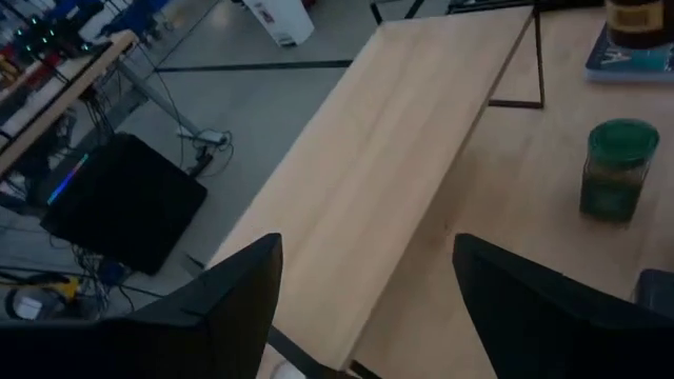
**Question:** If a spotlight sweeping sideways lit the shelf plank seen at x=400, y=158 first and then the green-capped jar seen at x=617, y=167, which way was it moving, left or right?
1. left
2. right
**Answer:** 2. right

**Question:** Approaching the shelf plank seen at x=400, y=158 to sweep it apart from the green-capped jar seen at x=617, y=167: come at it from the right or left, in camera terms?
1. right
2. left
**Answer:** 1. right

